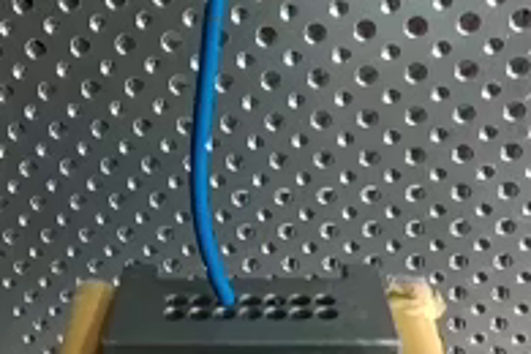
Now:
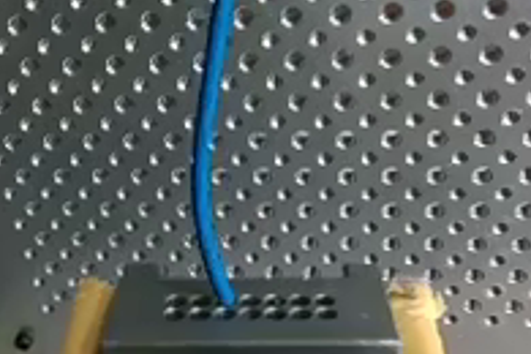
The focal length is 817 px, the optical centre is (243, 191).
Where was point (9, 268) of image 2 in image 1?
out of view
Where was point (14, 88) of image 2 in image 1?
[1, 152]
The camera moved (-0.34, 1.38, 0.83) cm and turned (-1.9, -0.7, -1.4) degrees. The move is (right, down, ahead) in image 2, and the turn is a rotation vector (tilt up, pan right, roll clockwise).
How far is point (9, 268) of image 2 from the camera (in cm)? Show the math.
Same point in image 1: out of view, so can't triangulate
Estimated depth ~ 44.2 cm
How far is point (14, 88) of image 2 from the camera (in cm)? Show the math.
Same point in image 1: (1, 152)
Lens distortion: small
Without the rotation = (1, 152) rotated by (1.9, 0.7, 1.4) degrees = (13, 119)
Shift in y = 119 - 88 = 31 px
Pixels from centre = 119 - 191 = -72 px
Depth = (focal length * move down - pixels from centre * move ahead) / shift = (817 * 1.38 - (-72) * 0.83) / 31 = (1127.46 - (-59.76)) / 31 = 1187.22 / 31 = 38.3 cm
